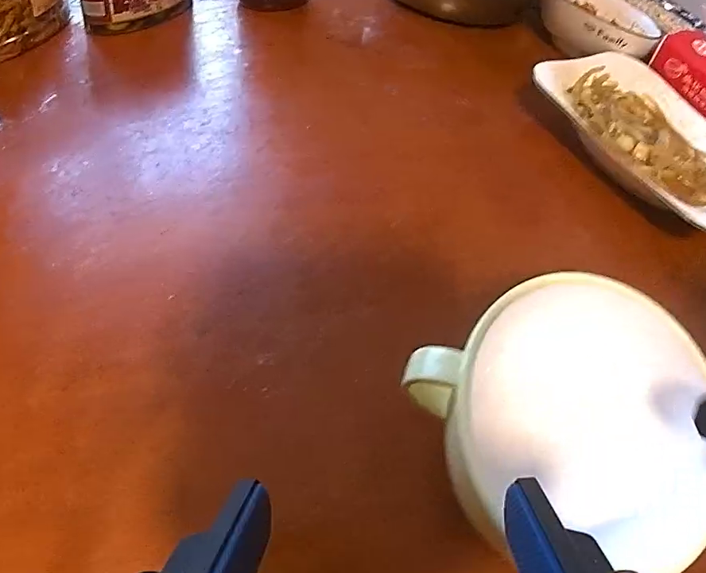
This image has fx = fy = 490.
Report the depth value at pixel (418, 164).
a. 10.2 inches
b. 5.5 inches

a. 10.2 inches

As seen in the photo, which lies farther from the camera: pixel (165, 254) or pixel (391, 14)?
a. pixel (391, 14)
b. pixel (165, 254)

a. pixel (391, 14)

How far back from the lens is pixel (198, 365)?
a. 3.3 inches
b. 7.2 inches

b. 7.2 inches

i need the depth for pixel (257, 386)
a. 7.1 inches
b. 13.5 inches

a. 7.1 inches

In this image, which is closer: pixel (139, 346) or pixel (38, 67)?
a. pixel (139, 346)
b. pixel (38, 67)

a. pixel (139, 346)

